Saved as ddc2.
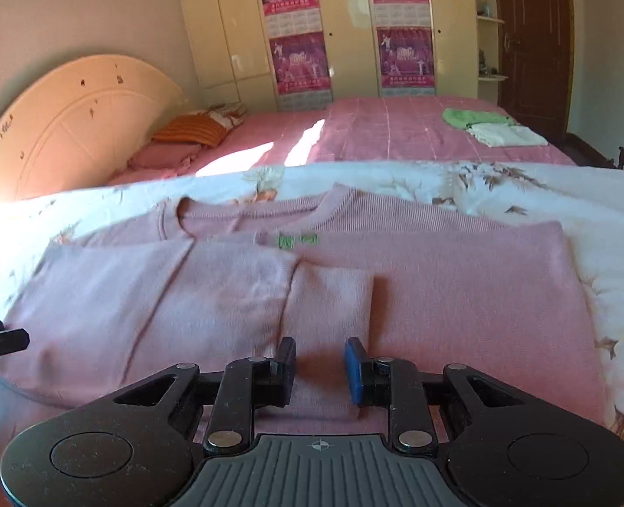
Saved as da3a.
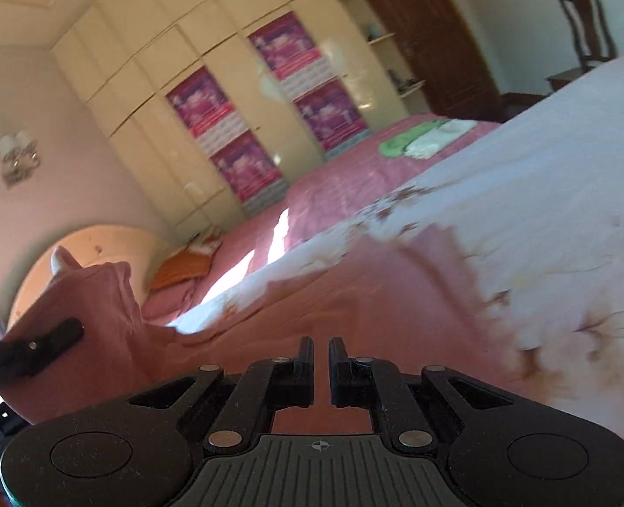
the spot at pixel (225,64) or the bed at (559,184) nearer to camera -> The bed at (559,184)
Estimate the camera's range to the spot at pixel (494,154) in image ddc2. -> Approx. 35.1 inches
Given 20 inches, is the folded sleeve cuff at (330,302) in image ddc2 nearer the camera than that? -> Yes
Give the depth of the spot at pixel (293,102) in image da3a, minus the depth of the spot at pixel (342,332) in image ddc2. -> 77.1 inches
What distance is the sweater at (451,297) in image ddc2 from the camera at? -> Approx. 7.0 inches
